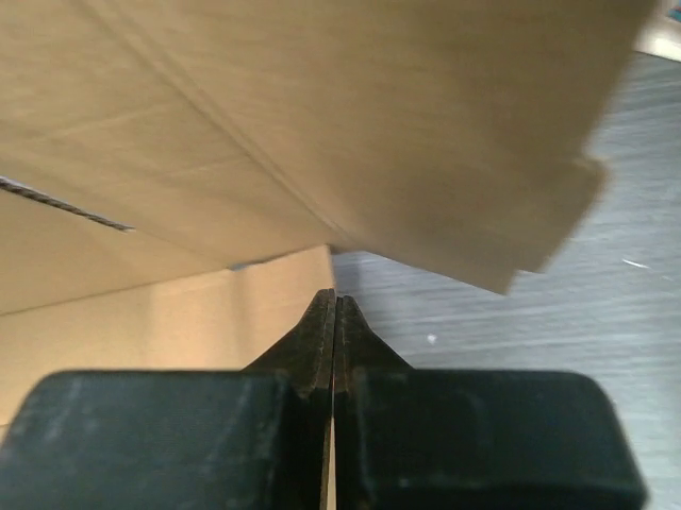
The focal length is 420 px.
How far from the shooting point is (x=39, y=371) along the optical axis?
21.1 centimetres

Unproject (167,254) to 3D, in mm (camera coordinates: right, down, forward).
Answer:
(-77, 0, 184)

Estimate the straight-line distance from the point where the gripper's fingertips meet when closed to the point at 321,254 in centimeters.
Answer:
5.2

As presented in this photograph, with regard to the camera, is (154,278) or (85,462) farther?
(154,278)

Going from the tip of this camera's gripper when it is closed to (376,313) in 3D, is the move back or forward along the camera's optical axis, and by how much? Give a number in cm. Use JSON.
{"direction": "forward", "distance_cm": 5.1}

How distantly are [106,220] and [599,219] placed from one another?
208 mm

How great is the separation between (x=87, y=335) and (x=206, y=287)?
68mm

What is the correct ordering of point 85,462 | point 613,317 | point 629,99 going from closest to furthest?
point 85,462 < point 613,317 < point 629,99

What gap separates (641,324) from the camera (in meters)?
0.176

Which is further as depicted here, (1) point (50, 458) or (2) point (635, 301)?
(2) point (635, 301)

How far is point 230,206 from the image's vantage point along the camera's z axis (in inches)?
5.57

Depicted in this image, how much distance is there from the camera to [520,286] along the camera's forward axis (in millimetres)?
190

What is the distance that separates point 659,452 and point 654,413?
0.014m

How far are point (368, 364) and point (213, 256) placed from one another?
0.413ft

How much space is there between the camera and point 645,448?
0.532 feet

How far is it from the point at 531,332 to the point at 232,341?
0.446 ft

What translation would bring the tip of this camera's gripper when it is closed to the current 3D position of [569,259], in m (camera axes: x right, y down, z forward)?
(0.107, -0.016, 0.040)

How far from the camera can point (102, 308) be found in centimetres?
21.3

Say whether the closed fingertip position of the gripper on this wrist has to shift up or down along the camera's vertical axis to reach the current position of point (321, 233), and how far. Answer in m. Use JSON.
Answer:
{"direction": "up", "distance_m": 0.027}

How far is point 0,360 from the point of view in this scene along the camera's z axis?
21.6 centimetres

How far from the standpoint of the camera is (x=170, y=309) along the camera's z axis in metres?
0.207

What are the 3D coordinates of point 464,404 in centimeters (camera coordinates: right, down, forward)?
(1.0, 1.2, 3.3)

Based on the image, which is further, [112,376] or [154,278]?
[154,278]

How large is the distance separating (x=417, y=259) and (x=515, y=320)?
0.052m

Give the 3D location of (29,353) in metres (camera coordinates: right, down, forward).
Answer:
(-0.163, 0.051, 0.214)

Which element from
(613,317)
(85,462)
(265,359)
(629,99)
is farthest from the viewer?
(629,99)

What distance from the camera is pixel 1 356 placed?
0.217 m
